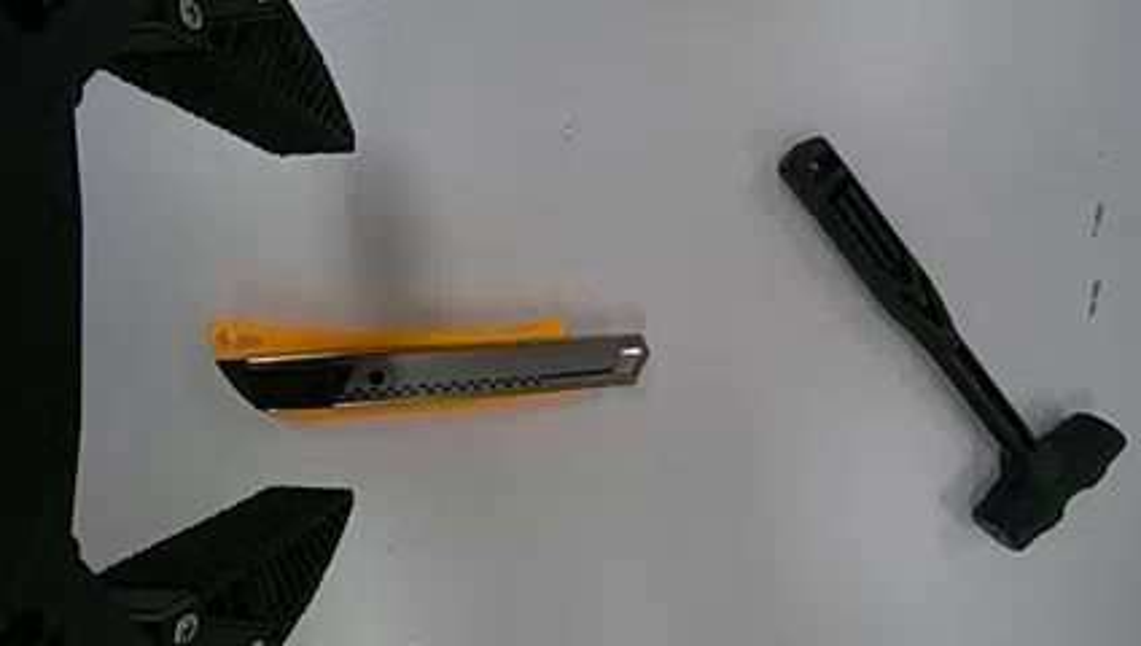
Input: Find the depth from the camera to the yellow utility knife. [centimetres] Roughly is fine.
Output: 19
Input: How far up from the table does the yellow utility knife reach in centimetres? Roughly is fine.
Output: 2
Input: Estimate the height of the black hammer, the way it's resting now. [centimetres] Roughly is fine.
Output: 2
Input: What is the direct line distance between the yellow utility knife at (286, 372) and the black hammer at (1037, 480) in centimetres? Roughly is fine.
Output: 31
